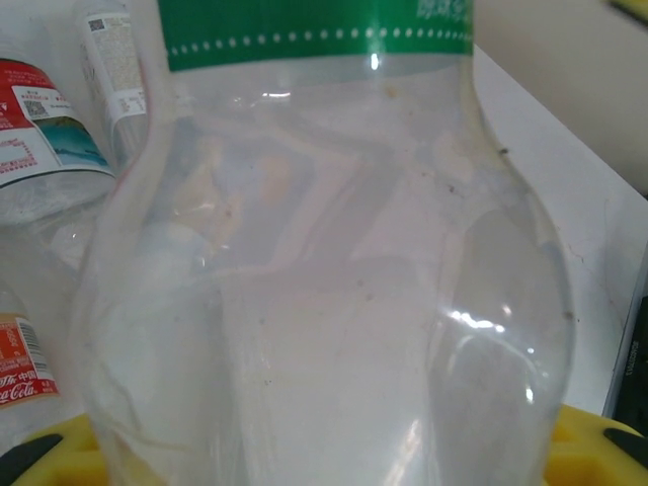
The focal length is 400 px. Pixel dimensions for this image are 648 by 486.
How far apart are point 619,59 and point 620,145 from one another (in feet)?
0.389

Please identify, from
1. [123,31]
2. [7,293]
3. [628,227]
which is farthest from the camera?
[628,227]

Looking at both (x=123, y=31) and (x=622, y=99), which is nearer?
(x=123, y=31)

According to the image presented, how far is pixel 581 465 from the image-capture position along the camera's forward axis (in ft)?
0.179

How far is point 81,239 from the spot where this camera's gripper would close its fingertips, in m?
0.220

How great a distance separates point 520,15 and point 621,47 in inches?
5.07

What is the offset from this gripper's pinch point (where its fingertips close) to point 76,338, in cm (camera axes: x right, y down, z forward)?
(-14.9, 2.2, 14.1)

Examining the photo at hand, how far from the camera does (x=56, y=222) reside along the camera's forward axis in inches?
9.42

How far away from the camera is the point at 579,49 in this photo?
517 millimetres

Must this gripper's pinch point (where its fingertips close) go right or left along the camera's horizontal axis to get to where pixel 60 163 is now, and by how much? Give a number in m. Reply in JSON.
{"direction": "left", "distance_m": 0.153}

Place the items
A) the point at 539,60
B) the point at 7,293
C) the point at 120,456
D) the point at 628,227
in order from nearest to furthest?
1. the point at 120,456
2. the point at 7,293
3. the point at 628,227
4. the point at 539,60

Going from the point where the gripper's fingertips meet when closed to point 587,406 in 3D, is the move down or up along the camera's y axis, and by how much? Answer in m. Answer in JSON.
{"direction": "down", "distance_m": 0.111}

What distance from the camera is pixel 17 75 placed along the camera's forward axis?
241 mm

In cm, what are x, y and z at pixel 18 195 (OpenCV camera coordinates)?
(-16.9, -2.6, 21.7)

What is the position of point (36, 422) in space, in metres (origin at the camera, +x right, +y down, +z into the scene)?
(-0.131, 0.082, 0.180)

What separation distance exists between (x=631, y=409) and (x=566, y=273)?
133 mm

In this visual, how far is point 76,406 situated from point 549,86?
25.72 inches

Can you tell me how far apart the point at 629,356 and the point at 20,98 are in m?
0.544

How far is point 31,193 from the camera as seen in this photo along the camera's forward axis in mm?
221

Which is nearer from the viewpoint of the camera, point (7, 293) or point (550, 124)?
point (7, 293)

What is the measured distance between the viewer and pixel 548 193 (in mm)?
462

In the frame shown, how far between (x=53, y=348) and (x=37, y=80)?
167 millimetres

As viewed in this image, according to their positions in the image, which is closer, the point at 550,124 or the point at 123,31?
the point at 123,31

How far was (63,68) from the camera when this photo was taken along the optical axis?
308 millimetres

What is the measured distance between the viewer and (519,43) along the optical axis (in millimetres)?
552

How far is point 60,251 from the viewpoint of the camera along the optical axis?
0.234m

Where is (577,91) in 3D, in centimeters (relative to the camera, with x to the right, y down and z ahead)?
(35.1, -20.9, 54.7)
